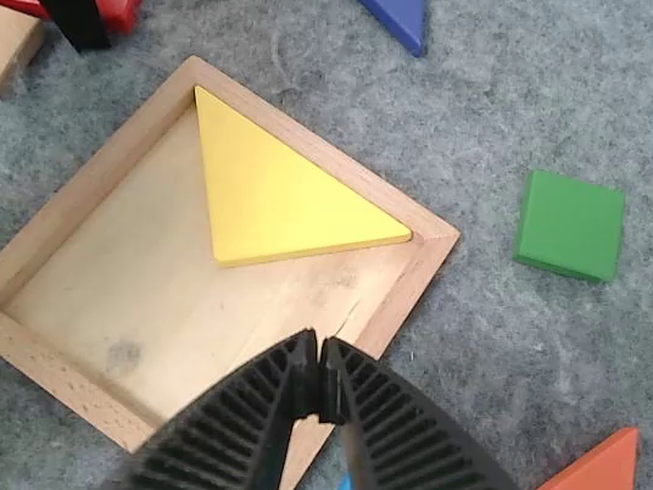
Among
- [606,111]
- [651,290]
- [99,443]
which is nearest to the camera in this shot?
[99,443]

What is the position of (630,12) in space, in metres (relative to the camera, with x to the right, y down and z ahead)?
(0.135, -0.103, 0.241)

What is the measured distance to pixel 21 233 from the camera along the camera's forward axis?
0.622ft

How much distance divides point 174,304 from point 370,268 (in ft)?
0.23

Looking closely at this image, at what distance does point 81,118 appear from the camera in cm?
21.3

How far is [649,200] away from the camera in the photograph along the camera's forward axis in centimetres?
21.3

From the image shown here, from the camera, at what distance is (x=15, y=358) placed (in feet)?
0.58

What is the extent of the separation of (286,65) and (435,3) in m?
0.07

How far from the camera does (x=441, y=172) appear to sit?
212 millimetres

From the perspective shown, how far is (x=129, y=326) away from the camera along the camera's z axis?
188mm

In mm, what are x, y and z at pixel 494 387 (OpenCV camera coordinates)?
(58, 49, 187)

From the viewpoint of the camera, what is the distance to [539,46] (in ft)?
0.76

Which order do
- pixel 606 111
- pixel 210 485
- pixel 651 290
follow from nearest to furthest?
pixel 210 485 < pixel 651 290 < pixel 606 111

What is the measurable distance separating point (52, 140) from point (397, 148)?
0.13m

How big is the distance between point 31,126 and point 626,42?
245mm

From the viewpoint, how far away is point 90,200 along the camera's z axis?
0.643ft

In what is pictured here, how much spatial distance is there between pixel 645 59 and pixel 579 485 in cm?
17.9

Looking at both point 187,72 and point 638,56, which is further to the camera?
point 638,56

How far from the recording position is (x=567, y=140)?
0.22 meters

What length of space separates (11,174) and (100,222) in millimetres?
38

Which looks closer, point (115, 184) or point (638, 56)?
point (115, 184)

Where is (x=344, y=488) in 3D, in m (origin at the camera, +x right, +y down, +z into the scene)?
(0.006, 0.078, 0.174)

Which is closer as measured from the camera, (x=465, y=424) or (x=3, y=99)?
(x=465, y=424)
